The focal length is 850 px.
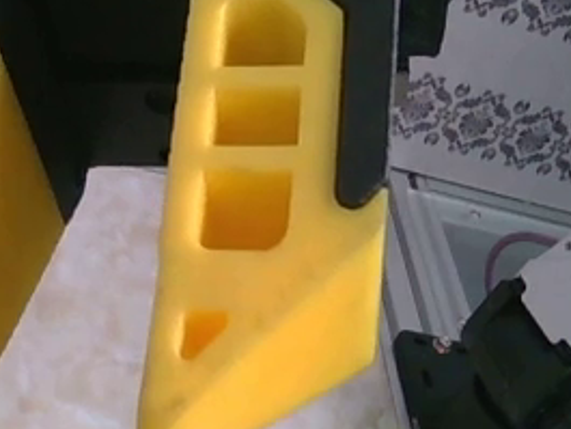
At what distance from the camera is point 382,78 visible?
0.343ft

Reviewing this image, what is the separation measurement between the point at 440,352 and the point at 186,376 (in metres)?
0.588

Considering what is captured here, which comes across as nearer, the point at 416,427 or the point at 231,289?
the point at 231,289

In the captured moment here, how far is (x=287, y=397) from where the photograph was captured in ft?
0.347

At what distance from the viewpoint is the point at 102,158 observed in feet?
0.562

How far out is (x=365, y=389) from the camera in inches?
24.30

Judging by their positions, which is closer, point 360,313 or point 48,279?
point 360,313

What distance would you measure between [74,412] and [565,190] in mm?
564

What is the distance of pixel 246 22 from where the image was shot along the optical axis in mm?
112

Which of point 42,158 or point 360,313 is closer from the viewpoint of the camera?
point 360,313

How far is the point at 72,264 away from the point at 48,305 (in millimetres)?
45

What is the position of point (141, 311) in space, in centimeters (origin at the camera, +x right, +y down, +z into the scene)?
(-10.1, 6.8, 58.5)

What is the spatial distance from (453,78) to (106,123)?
25.62 inches

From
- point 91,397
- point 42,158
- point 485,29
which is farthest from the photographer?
point 485,29

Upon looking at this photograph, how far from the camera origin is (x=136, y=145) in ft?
0.550

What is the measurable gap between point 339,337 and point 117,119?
0.076m

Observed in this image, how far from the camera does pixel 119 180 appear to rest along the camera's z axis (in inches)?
26.68

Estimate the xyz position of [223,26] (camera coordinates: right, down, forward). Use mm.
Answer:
(-8, -24, 109)

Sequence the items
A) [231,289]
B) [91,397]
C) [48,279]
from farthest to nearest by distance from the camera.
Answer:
[48,279] → [91,397] → [231,289]

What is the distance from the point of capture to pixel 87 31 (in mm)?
149

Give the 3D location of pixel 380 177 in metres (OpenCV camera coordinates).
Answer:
(0.010, -0.004, 0.100)

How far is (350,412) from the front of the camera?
0.594 metres

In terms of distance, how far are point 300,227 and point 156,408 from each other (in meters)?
0.026
